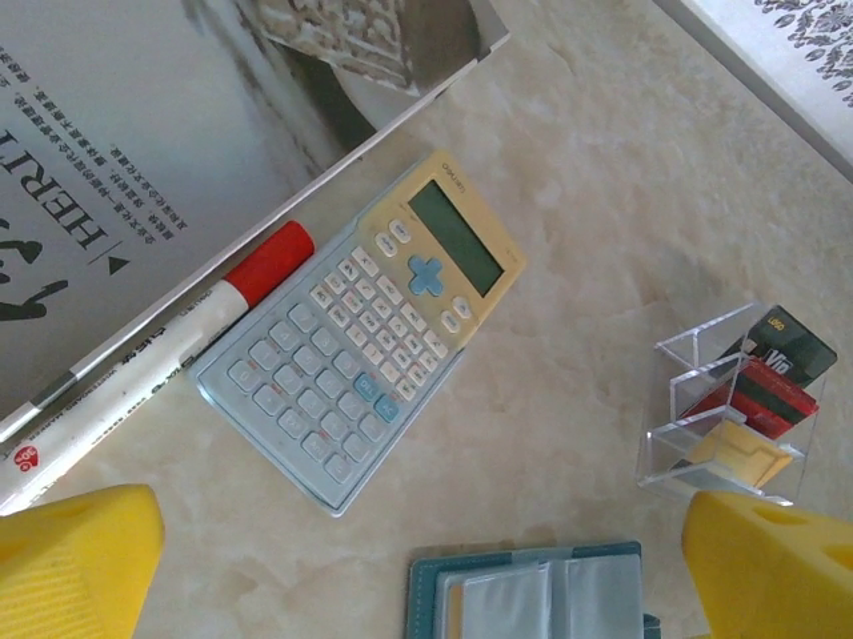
<question>If a sideways scanning beam hits the pocket calculator after the red credit card located at (775,405), is it travelling toward the left or right?</question>
<answer>left</answer>
<question>After rotating the picture half a turn, is the pocket calculator on the left or right of the red credit card located at (775,405)?</question>
<answer>right</answer>
<question>If someone wrongly assumed the red credit card located at (775,405) and the pocket calculator were equally far from the camera, would they overestimate or underestimate how big the red credit card located at (775,405) is compared with the pocket calculator?</question>
<answer>underestimate</answer>
